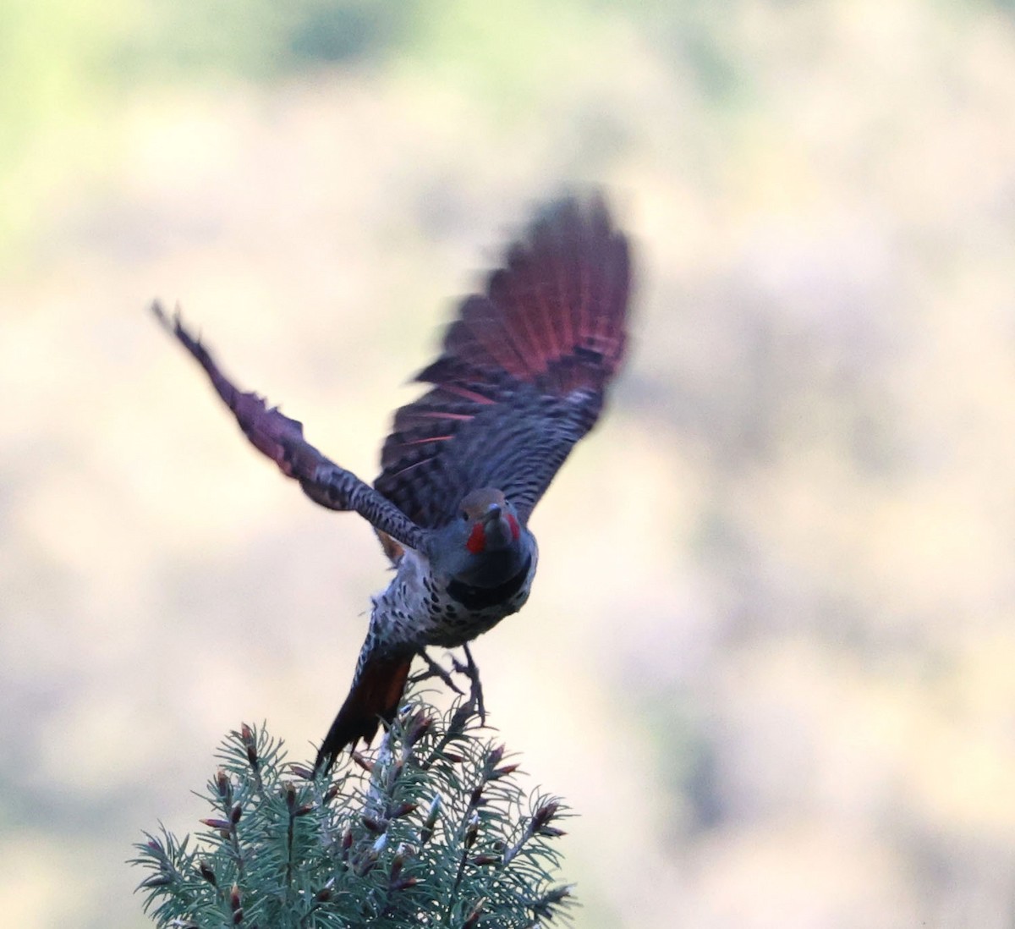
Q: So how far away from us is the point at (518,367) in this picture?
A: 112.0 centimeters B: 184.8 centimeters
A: A
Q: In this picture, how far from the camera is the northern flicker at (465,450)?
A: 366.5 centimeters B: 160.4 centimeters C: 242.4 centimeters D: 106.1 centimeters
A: D
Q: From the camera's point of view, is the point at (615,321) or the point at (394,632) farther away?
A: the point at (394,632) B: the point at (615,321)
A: B
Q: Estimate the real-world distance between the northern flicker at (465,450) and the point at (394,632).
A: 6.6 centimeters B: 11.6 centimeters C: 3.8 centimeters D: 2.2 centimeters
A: B
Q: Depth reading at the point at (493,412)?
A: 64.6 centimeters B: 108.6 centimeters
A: B
